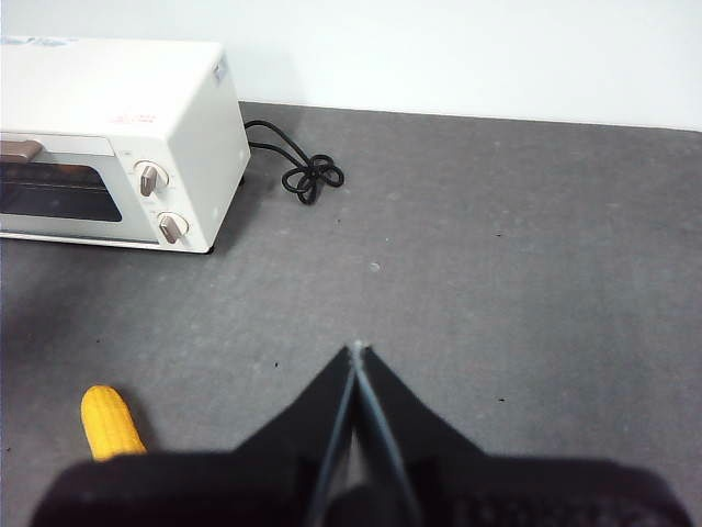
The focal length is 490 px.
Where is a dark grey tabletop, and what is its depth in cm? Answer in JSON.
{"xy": [493, 286], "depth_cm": 62.5}
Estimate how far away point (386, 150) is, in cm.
80.9
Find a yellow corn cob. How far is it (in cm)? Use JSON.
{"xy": [111, 422], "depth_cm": 47.8}
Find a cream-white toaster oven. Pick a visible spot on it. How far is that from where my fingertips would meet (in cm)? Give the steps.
Where the fingertips would meet: pixel (359, 357), depth ≈ 13.4 cm
Cream-white toaster oven: pixel (120, 143), depth ≈ 50.9 cm
Forward = object depth − fingertip depth = 50.9 − 13.4 = 37.5 cm
Right of the fingertips ≈ -24.5 cm
Down from the fingertips ≈ -14.7 cm
Distance = √(forward² + right² + down²) = √(37.5² + (-24.5)² + (-14.7)²) = 47.1 cm
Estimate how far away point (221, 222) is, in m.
0.66
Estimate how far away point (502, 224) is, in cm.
69.6
